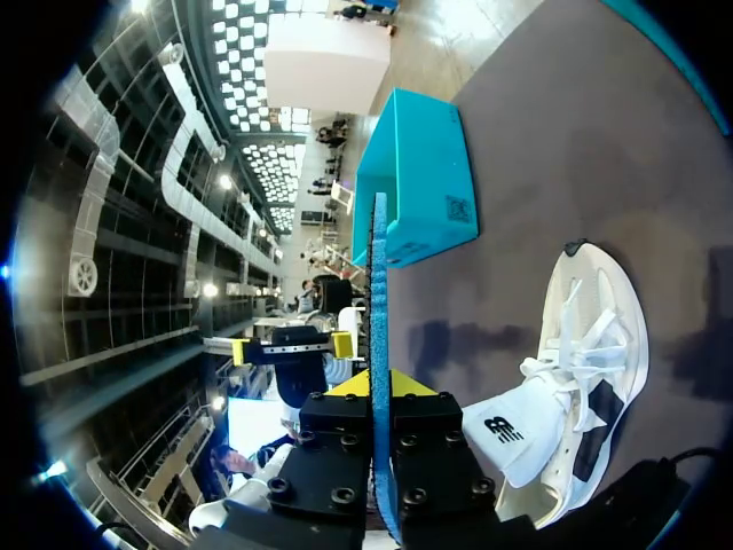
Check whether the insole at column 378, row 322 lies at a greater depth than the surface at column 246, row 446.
No
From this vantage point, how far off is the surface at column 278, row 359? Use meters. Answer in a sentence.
The z-distance from the camera to the surface at column 278, row 359 is 0.265 m.
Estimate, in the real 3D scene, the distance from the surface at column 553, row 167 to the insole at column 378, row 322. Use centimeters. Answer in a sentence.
The actual distance between the surface at column 553, row 167 and the insole at column 378, row 322 is close to 28.3 cm.
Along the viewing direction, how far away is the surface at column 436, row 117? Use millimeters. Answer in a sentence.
The surface at column 436, row 117 sits 370 mm from the camera.
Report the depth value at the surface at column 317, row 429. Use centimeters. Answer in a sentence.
Looking through the camera, the surface at column 317, row 429 is about 7.3 cm away.
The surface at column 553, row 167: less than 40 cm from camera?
Yes
